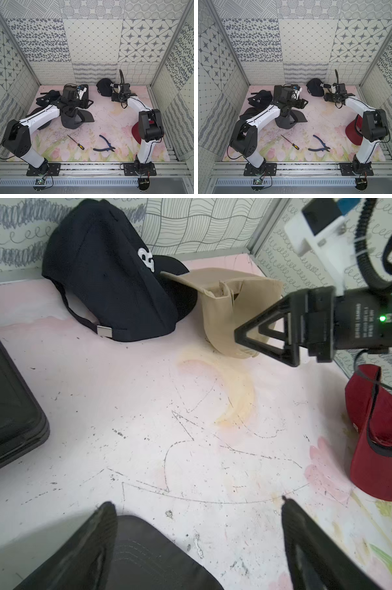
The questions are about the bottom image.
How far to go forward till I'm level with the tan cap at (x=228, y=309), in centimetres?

24.0 centimetres ahead.

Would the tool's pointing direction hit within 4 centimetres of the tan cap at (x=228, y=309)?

no

